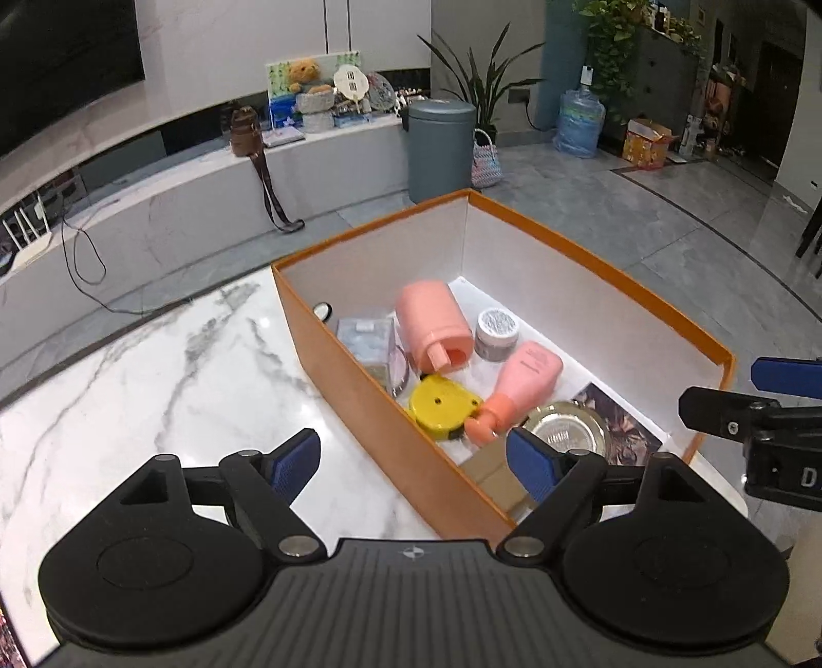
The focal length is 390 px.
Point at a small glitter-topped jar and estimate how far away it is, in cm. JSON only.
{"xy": [494, 337], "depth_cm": 33.0}
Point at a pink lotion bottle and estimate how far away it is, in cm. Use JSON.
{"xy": [529, 374], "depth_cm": 28.9}
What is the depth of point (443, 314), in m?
0.316
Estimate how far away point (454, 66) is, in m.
1.391
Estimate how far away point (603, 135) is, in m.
2.056
